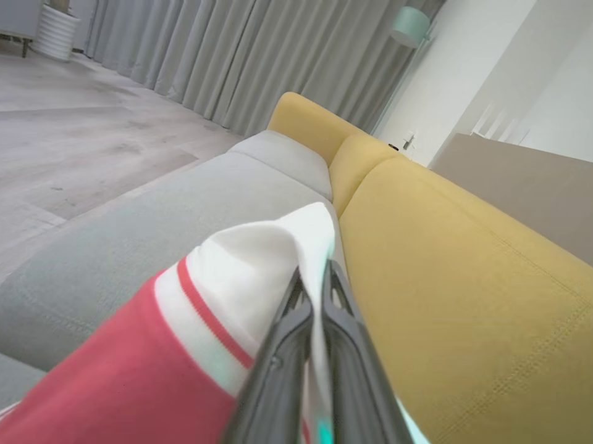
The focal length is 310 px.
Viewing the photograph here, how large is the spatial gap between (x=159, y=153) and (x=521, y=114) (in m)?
1.95

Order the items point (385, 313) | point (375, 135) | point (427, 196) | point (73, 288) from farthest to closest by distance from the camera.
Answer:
1. point (375, 135)
2. point (427, 196)
3. point (385, 313)
4. point (73, 288)

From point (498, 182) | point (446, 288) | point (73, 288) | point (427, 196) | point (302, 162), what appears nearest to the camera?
point (73, 288)

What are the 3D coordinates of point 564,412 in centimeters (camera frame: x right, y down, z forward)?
(31.2, 22.1, 30.9)

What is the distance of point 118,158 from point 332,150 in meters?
1.53

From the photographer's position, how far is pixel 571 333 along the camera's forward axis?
0.31 meters

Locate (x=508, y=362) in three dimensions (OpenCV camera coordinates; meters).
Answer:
(0.254, 0.168, 0.335)

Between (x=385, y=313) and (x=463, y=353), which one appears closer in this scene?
(x=463, y=353)

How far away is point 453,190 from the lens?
0.76m

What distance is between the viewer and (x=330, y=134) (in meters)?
2.51

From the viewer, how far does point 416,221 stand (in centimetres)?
70.3

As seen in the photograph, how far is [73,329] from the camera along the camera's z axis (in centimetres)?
37.4

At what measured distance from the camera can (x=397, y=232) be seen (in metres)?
0.76

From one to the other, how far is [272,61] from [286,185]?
2.50 m

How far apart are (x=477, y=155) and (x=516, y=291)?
991 mm

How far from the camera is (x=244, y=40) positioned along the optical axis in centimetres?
316.3

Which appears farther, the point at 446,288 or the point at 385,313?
the point at 385,313

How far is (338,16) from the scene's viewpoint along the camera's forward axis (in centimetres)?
303.8

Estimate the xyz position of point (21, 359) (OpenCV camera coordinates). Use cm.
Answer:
(-33.0, 16.5, 35.9)

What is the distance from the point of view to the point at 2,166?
112.7 centimetres

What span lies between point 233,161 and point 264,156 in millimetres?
329

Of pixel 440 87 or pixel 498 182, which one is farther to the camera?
pixel 440 87

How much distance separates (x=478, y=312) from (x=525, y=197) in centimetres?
63.6
